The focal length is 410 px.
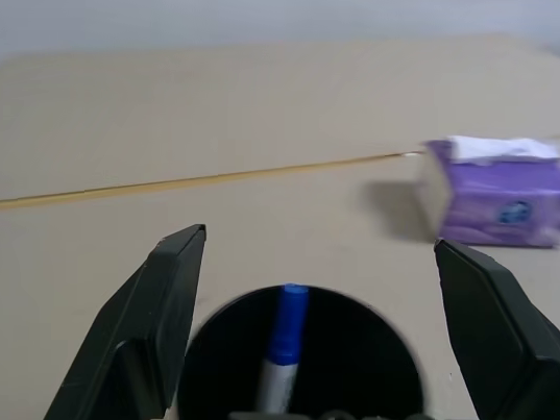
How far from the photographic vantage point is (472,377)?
0.319ft

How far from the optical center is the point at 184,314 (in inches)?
4.20

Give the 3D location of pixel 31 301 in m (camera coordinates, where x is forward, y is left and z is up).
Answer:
(0.316, 0.194, -0.072)

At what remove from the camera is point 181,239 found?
11.6 cm

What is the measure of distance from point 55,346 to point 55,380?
0.093 ft

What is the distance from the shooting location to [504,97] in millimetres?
712

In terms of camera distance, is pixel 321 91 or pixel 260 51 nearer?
pixel 321 91

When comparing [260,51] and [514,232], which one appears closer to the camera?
[514,232]

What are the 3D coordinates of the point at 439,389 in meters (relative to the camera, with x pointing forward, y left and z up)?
(0.264, -0.105, -0.119)

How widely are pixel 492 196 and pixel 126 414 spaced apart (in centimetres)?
34.3

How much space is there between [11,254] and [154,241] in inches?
4.82

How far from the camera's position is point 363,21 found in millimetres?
1097

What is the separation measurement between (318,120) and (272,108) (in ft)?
0.250

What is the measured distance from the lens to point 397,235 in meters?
0.393

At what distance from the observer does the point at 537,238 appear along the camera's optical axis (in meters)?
0.371

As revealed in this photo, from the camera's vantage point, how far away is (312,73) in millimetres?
782

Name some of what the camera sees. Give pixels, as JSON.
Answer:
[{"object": "blue-capped marker", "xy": [283, 349]}]

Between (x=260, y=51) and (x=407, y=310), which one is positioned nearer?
(x=407, y=310)
